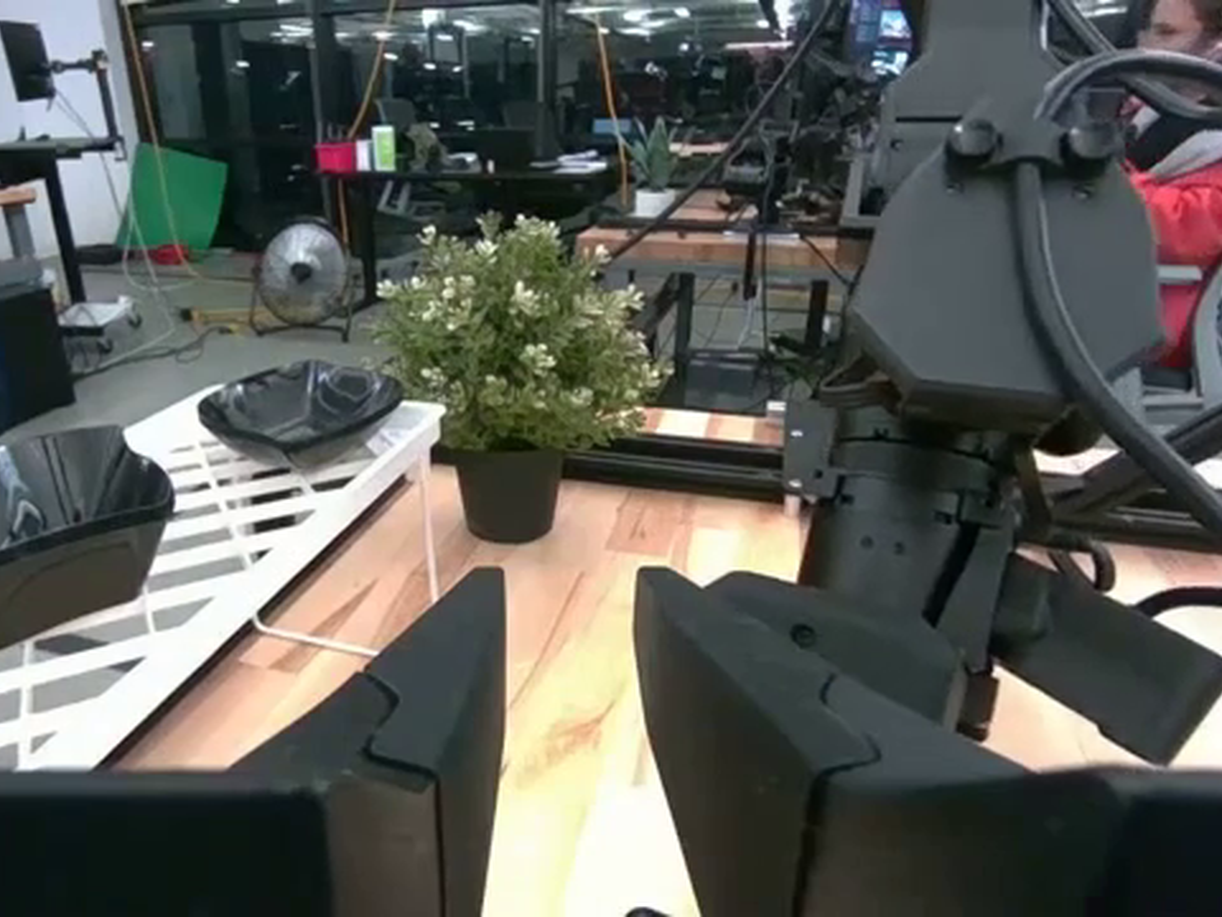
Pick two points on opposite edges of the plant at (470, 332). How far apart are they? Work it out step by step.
True size ≈ 16.7 cm
Edge pixels: (378, 332), (632, 332)
Size in pixels = 632 − 378 = 254 px
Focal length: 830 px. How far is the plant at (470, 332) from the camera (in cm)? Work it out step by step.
Distance from the camera = focal length × true size / size in pixels = 830 × 16.7 / 254 = 54.6 cm
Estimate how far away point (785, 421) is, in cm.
71.0
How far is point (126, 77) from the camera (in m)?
4.717
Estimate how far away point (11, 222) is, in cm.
352.2
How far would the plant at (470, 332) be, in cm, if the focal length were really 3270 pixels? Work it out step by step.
Distance from the camera = focal length × true size / size in pixels = 3270 × 16.7 / 254 = 215.0 cm
